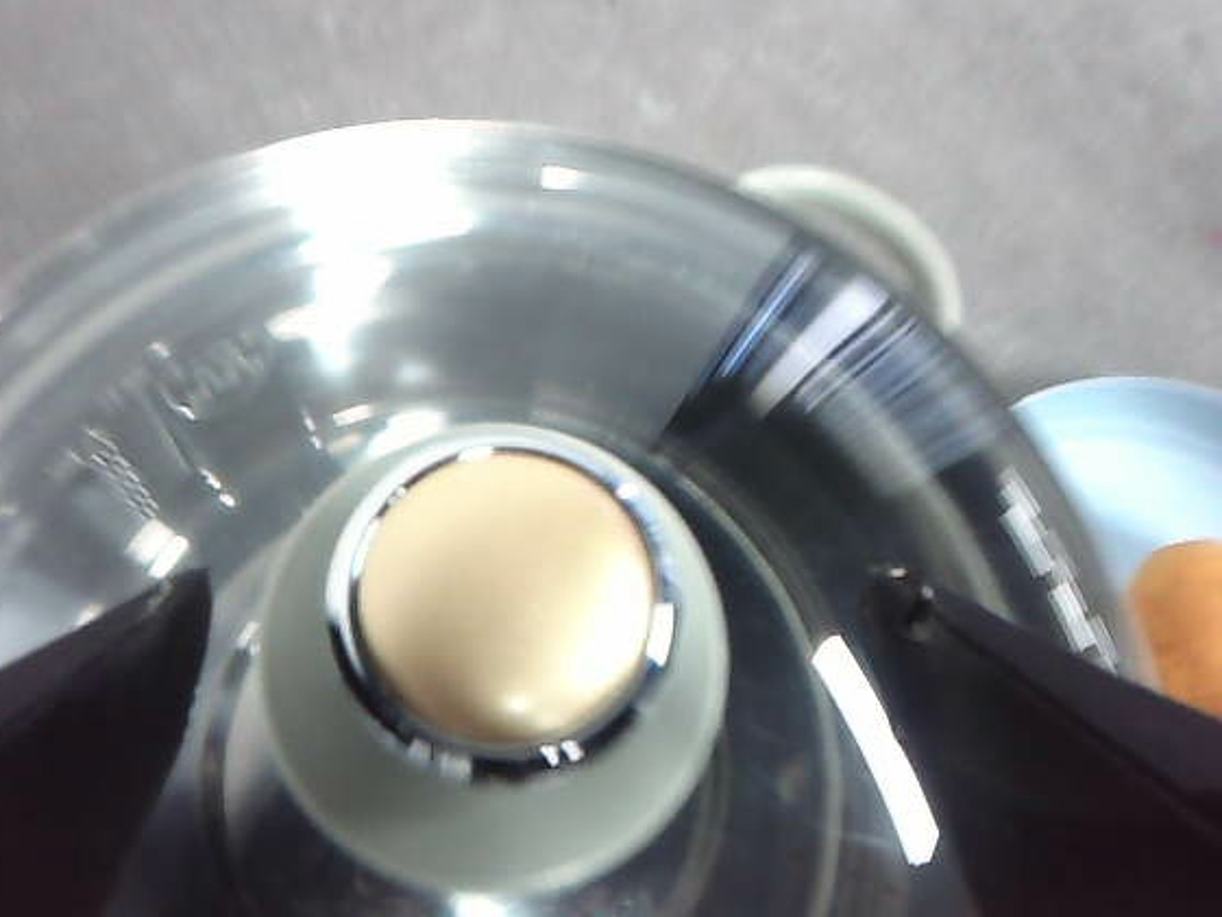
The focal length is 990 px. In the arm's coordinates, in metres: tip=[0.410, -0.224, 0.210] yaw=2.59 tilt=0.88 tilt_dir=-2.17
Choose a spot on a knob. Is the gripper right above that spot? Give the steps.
Knob: pixel (504, 634)
Where the gripper would land: (540, 595)
Error right in the picture ~ -0.005 m
Error up in the picture ~ -0.005 m
Picture right, in the arm's axes = (cos(yaw), sin(yaw)) = (cos(2.59), sin(2.59)) = (-0.852, 0.524)
Picture up, in the arm's axes = (-sin(yaw), cos(yaw)) = (-0.524, -0.852)
Move = error right * picture right + error up * picture up = -0.005 * (-0.852, 0.524) + (-0.005) * (-0.524, -0.852) = (0.007, 0.002) m
New position = tip + move = (0.410, -0.224) + (0.007, 0.002) = (0.417, -0.222) m
Length of the move = sqrt(0.007**2 + 0.002**2) = 0.007 m
Lined up (within 0.02 m)? 0.007 < 0.02, so yes
